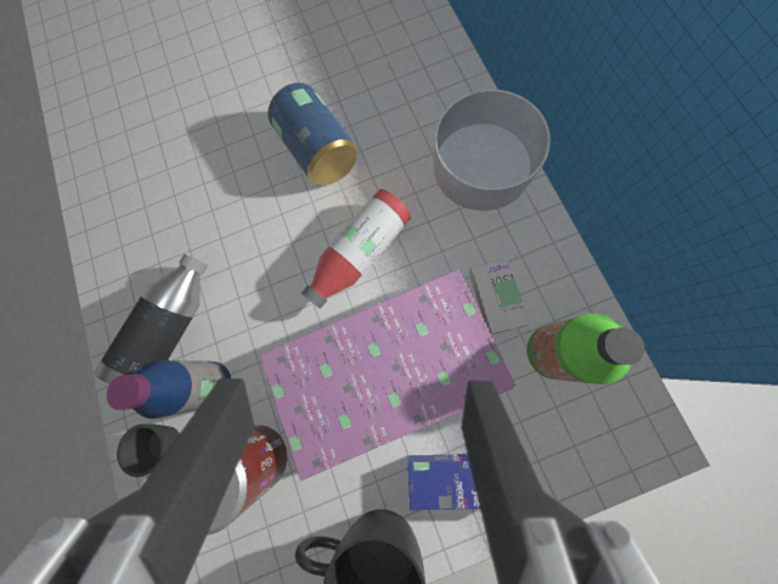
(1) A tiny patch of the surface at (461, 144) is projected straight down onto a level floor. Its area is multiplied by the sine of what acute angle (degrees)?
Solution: 90
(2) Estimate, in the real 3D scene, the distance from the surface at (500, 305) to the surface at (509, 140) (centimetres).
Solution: 23.5
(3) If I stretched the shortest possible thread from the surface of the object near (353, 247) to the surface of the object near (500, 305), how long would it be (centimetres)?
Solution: 9.7
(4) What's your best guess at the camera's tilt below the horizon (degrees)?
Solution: 78
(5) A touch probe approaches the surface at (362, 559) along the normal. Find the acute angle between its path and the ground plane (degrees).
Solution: 90
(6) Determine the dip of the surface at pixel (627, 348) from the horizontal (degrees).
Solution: 0
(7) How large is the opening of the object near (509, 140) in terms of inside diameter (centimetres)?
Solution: 13.0
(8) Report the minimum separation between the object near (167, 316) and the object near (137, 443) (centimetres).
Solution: 3.7
